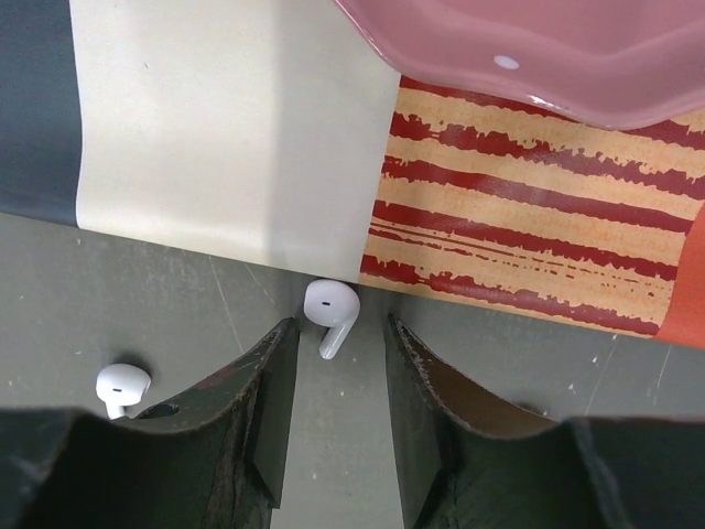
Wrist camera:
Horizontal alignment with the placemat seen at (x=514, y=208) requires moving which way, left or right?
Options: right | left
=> right
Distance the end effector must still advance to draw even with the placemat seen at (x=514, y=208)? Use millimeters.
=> 13 mm
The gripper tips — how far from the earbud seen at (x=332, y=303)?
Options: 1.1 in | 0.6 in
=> 0.6 in
